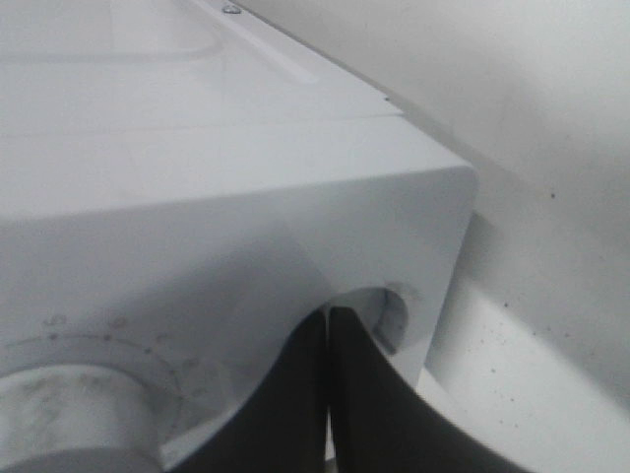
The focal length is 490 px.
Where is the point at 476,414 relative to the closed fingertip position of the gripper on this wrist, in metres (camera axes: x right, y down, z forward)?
(0.043, 0.018, 0.030)

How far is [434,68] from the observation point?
145 millimetres

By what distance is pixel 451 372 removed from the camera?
6.06 inches

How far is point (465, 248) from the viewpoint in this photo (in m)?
0.142

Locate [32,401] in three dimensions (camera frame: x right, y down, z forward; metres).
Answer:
(-0.043, 0.028, 0.075)

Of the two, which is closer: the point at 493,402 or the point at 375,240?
the point at 375,240

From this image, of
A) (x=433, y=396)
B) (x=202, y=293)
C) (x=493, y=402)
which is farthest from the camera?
(x=433, y=396)

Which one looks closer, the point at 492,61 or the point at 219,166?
the point at 219,166

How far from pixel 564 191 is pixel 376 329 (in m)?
0.055

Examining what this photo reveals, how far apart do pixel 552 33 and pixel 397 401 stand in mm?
86

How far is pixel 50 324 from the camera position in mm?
78

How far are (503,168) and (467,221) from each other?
0.023 m

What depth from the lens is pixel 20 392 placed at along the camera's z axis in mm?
76

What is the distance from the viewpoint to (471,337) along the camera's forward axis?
0.144m

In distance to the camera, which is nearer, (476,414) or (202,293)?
(202,293)

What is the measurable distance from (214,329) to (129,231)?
1.09 inches

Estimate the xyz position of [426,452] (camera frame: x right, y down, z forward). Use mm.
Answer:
(14, 30, 63)

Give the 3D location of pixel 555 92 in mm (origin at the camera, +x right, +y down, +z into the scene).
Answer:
(53, -28, 111)

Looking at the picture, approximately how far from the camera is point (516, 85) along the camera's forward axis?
0.120 meters

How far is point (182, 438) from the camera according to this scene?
0.346 ft

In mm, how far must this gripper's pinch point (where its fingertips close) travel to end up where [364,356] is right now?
26

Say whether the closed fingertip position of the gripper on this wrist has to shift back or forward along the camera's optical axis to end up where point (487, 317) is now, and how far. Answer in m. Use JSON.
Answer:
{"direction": "forward", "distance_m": 0.021}

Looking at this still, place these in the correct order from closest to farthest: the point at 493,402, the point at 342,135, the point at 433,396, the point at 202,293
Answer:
1. the point at 202,293
2. the point at 342,135
3. the point at 493,402
4. the point at 433,396

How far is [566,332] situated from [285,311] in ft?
0.218

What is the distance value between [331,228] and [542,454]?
0.085 m

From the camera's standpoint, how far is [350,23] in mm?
183

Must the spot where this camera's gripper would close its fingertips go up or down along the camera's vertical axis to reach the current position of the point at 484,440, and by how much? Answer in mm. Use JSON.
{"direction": "down", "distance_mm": 26}
